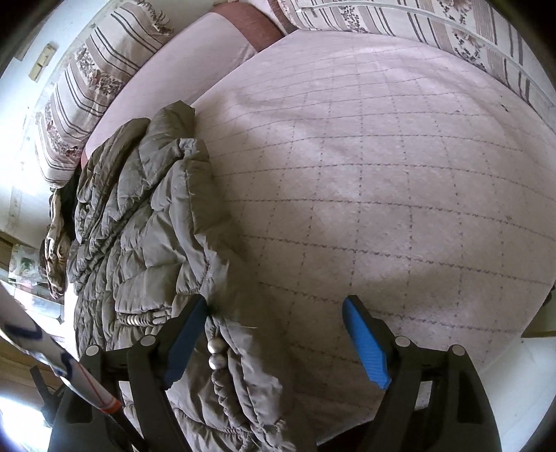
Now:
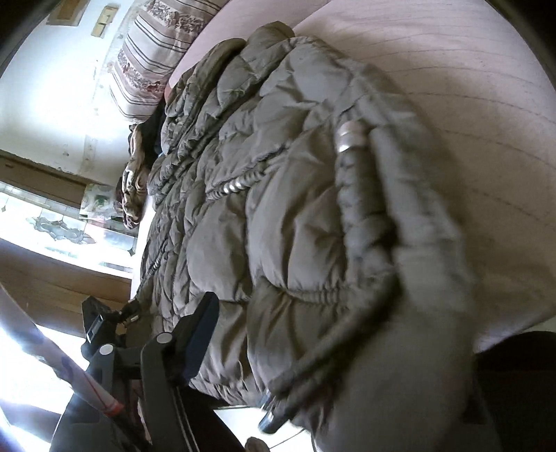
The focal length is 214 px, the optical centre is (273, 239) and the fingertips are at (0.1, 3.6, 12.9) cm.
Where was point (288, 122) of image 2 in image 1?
[164, 280]
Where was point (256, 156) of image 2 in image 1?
[145, 307]
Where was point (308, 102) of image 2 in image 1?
[181, 253]
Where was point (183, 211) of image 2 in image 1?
[100, 317]
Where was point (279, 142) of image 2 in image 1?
[158, 302]
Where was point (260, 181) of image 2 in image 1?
[151, 327]
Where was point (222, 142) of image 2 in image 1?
[123, 255]
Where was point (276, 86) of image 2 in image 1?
[157, 215]
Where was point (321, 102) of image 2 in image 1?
[189, 265]
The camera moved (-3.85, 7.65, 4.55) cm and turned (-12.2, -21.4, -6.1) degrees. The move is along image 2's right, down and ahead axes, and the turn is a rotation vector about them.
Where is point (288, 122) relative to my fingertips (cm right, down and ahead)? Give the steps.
Same point in image 1: (164, 280)
Lens distortion: too large to triangulate
Estimated depth ≈ 14.3 cm
Right of the camera ≈ 1.1 cm
Down from the camera ≈ -8.8 cm
From the fingertips = (right, down, depth) - fingertips = (1.1, -8.8, 14.3) - (0.1, 3.6, 12.9) = (1.0, -12.4, 1.4) cm
Between the fingers? no
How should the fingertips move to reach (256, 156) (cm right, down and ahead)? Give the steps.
Same point in image 1: (145, 307)
Lens distortion: too large to triangulate
Estimated depth ≈ 15.6 cm
Right of the camera ≈ -1.3 cm
Down from the camera ≈ -6.4 cm
From the fingertips = (right, down, depth) - fingertips = (-1.3, -6.4, 15.6) - (0.1, 3.6, 12.9) = (-1.4, -10.0, 2.7) cm
Between the fingers? no
